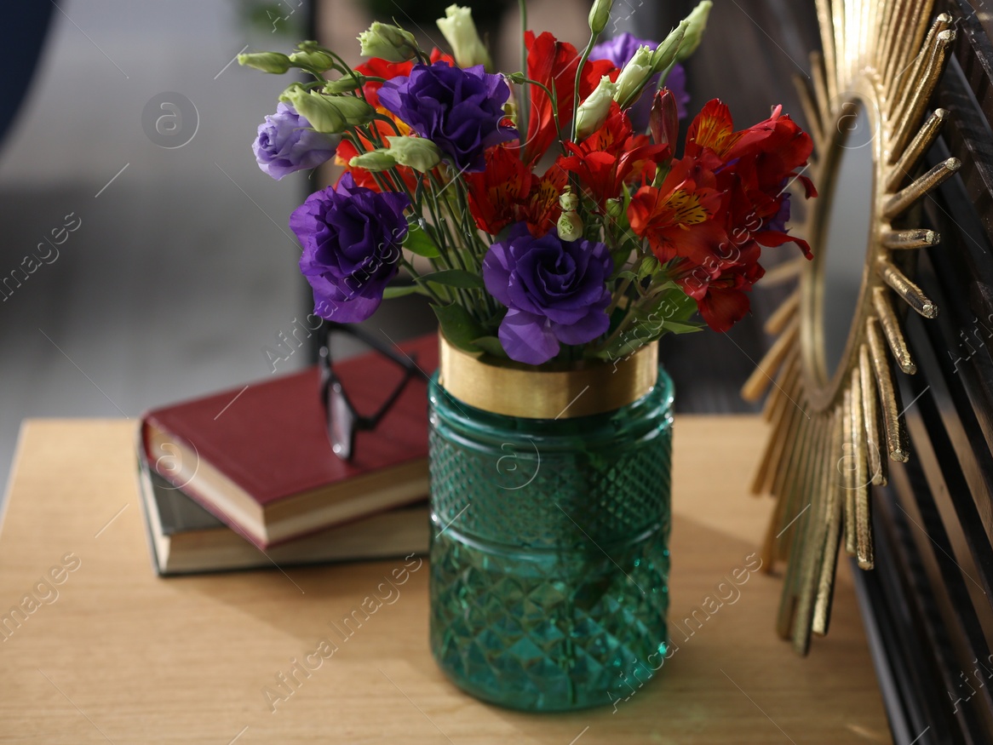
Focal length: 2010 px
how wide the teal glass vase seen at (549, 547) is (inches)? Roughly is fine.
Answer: Approximately 5in.
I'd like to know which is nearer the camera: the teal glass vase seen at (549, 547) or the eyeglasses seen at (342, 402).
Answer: I'd say the teal glass vase.
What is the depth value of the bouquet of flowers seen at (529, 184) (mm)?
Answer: About 987mm.
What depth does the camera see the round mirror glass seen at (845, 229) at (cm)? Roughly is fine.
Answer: Maybe 112cm.
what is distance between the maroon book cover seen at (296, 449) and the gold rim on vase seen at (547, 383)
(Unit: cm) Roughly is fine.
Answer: roughly 26cm
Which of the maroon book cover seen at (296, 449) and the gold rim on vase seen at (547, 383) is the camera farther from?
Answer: Looks like the maroon book cover.
